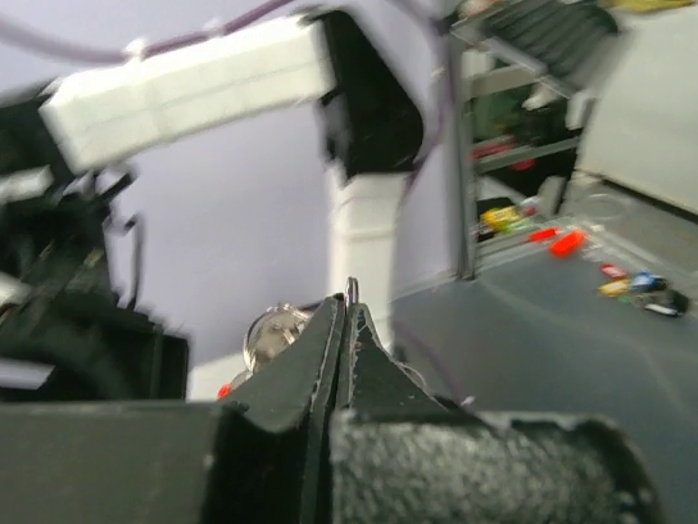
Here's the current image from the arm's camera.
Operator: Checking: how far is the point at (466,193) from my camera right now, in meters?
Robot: approx. 0.763 meters
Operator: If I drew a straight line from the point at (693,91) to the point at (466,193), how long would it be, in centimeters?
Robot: approx. 186.1 centimeters
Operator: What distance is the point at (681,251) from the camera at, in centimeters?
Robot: approx. 196.8 centimeters
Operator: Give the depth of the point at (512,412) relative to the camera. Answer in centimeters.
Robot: approx. 58.9 centimeters
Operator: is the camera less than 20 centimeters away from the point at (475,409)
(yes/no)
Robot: no
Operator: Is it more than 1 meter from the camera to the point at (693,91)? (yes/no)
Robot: yes
